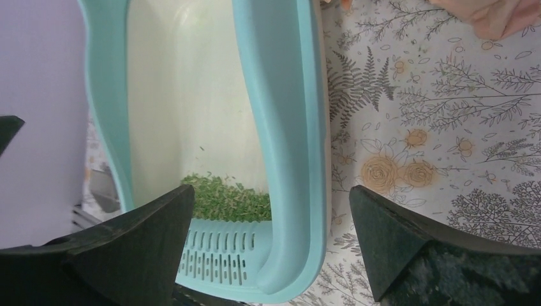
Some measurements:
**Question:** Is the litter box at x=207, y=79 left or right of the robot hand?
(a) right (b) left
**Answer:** (b)

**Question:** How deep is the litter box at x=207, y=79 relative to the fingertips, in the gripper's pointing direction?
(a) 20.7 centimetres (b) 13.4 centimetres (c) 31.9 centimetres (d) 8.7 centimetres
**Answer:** (c)

